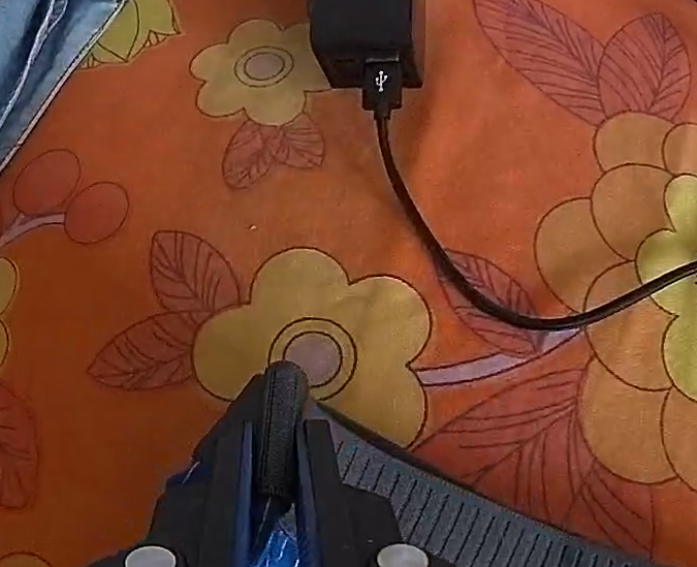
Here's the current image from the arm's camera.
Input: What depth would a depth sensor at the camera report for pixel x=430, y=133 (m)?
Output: About 0.23 m from the camera.
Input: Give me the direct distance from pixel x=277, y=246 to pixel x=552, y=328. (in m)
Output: Close to 0.09 m.
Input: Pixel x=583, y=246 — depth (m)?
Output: Pixel x=583, y=246 sits about 0.20 m away.
